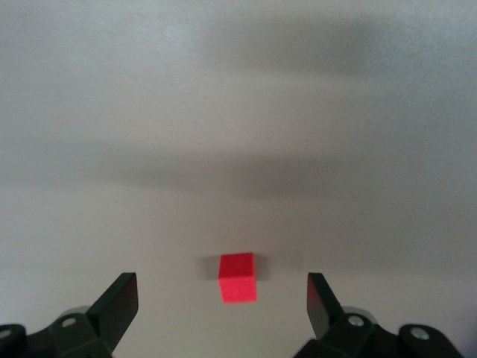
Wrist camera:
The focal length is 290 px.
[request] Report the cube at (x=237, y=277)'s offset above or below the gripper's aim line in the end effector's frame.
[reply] 0.036 meters down
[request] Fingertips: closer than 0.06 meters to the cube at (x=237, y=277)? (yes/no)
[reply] No
